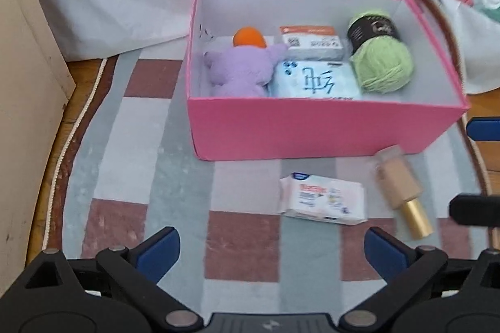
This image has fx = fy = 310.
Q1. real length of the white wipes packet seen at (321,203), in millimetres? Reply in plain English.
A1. The span of the white wipes packet seen at (321,203) along its longest direction is 87 millimetres.

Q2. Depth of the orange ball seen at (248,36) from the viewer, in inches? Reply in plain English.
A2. The orange ball seen at (248,36) appears at a camera distance of 14.4 inches.

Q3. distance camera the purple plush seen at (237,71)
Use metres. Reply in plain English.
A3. Seen from the camera, the purple plush seen at (237,71) lies at a depth of 0.334 metres.

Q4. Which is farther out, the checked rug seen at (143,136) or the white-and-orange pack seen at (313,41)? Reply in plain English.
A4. Of the checked rug seen at (143,136) and the white-and-orange pack seen at (313,41), the one farther from the camera is the white-and-orange pack.

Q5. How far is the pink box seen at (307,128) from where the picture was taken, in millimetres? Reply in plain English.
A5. The pink box seen at (307,128) lies at roughly 280 millimetres from the camera.

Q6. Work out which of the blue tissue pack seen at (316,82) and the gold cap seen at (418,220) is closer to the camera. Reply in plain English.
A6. Between the blue tissue pack seen at (316,82) and the gold cap seen at (418,220), the one more in the foreground is the gold cap.

